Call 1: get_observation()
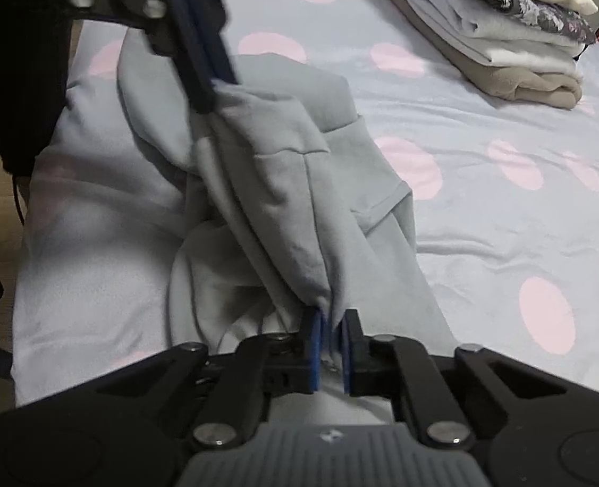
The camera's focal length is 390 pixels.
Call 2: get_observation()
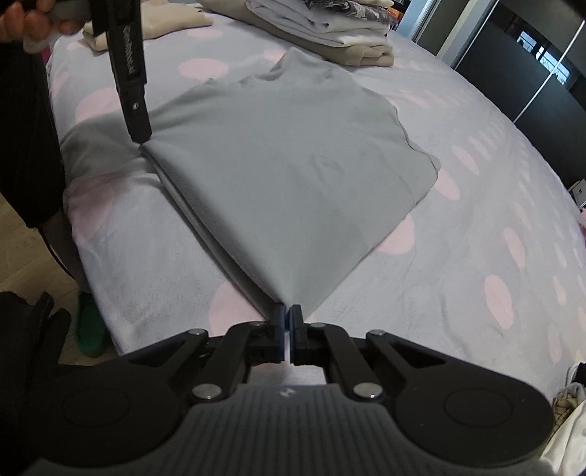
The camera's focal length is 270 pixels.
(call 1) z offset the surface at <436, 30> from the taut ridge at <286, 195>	12.2 inches
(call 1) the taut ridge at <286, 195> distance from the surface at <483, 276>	8.7 inches
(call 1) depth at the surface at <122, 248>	9.5 inches
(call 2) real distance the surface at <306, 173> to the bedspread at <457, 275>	7.4 inches
